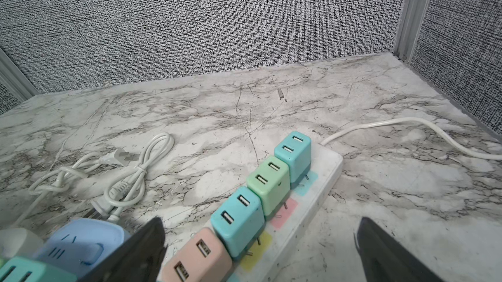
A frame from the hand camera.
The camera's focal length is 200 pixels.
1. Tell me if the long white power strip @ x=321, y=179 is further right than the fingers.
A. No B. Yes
B
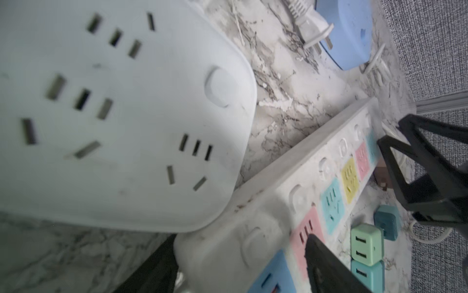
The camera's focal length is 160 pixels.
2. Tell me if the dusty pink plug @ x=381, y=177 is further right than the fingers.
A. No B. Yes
B
